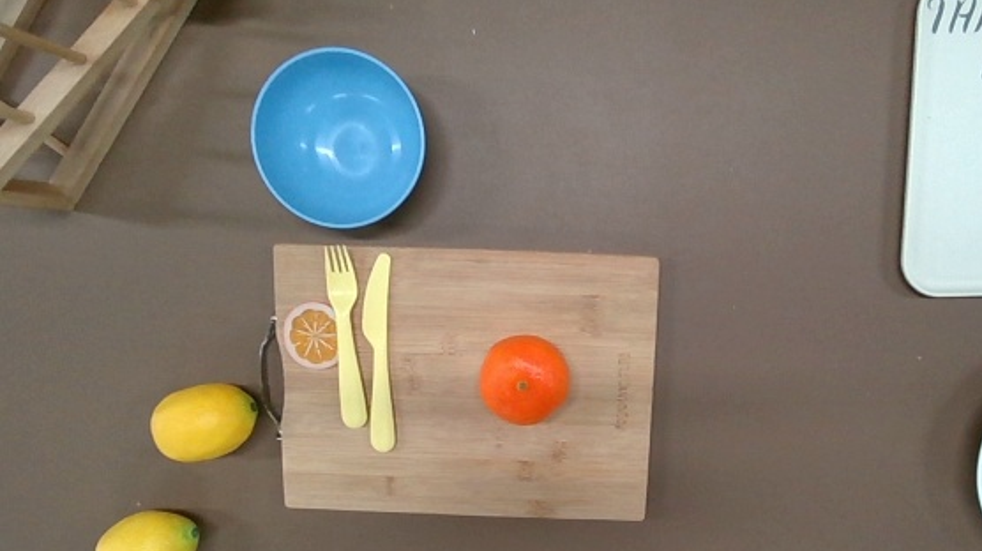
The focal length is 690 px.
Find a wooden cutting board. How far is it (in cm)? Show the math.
Position in the image: (583, 461)
Opposite edges: (282, 376), (651, 388)
Size in pixels = √((651 − 282)² + (388 − 376)²) = 369 px
Physical size ≈ 32.5 cm
Depth = focal length × physical size ÷ size in pixels = 690 × 32.5 ÷ 369 = 60.8 cm
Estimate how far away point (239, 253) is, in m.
0.59
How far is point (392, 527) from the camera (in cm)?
63.9
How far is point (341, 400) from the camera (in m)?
0.60
